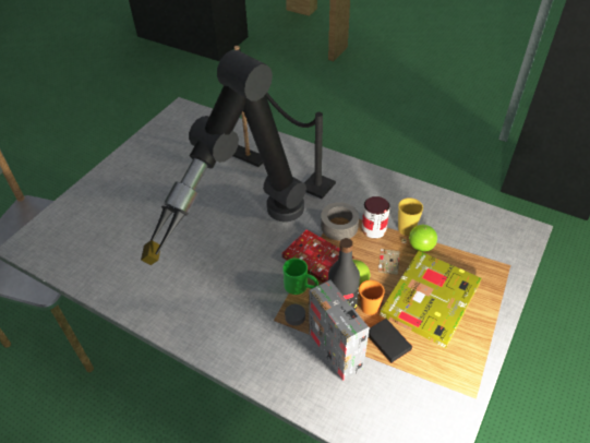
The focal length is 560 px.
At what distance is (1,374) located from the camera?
213.3 centimetres

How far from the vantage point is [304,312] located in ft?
4.855

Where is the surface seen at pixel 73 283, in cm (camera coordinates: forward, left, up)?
(158.7, 63.2, -17.6)

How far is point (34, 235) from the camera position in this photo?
5.629 feet

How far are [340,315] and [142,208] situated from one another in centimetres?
82.3

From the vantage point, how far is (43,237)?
170.9 cm

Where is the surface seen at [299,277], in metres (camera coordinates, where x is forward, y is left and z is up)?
(1.492, -0.012, -0.149)

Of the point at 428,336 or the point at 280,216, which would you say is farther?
the point at 280,216

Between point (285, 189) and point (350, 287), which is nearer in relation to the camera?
point (350, 287)

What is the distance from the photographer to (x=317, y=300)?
130.0cm

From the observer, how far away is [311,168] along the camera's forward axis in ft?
6.228

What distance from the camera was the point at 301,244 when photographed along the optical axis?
64.61 inches

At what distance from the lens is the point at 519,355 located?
84.94 inches

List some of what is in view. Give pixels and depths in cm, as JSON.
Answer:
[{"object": "book", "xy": [313, 254], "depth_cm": 161.5}, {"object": "cup", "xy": [410, 210], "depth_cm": 167.8}, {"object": "card", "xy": [388, 262], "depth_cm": 161.6}, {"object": "mug", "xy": [299, 282], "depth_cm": 150.6}]

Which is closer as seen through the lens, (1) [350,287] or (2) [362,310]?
(1) [350,287]

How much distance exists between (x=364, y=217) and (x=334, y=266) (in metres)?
0.346

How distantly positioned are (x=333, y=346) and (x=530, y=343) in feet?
3.936

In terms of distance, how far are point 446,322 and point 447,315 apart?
2.1cm
